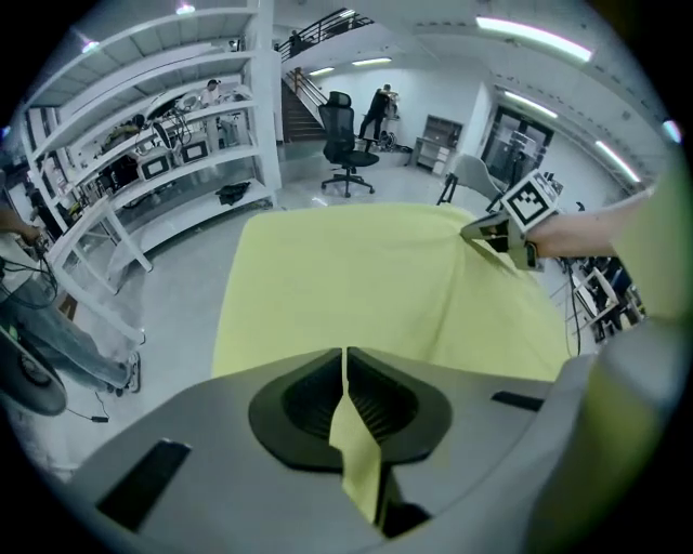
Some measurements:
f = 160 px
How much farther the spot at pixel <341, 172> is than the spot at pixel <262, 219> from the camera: 201 cm.
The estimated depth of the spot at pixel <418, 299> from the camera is 19 cm.
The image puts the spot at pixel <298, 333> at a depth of 16 cm.
